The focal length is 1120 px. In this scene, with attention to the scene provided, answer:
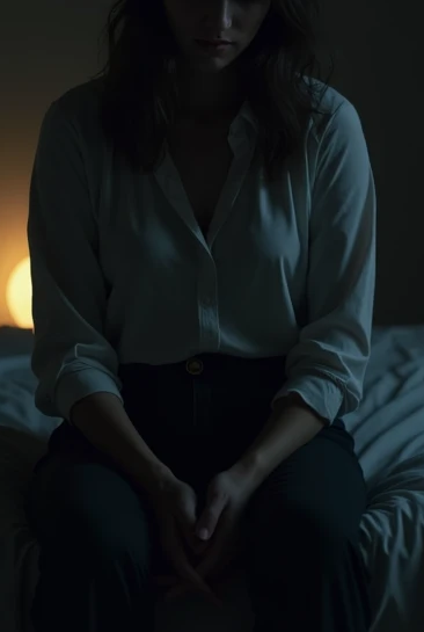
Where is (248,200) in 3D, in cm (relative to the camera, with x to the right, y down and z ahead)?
(5, -15, 144)

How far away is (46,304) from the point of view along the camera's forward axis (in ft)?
4.65

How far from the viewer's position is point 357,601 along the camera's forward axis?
1167 millimetres

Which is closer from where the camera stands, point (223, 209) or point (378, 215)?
point (223, 209)

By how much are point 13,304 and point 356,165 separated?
2030 mm

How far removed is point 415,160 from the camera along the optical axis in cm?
340

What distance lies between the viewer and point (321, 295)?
1.45 m

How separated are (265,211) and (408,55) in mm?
2097

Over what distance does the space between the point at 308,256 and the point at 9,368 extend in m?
0.88

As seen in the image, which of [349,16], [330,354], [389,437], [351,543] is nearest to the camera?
[351,543]

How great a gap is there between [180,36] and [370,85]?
2004 mm

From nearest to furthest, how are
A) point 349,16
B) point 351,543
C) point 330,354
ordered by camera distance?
point 351,543
point 330,354
point 349,16

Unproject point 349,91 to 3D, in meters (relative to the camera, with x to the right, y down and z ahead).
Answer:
(0.42, -0.68, 3.36)

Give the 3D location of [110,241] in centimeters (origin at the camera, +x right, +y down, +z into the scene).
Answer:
(-13, -10, 144)

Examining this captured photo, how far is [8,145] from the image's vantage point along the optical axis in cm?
335

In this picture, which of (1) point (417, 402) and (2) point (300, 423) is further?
(1) point (417, 402)

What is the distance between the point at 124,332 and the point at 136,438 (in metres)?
0.18

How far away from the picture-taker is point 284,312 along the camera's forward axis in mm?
1431

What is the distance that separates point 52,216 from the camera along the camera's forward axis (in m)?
1.44

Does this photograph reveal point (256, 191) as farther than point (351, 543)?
Yes

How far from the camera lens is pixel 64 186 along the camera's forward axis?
1441 millimetres

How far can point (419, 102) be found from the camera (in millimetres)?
3371

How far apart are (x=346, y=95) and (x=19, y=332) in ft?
4.22
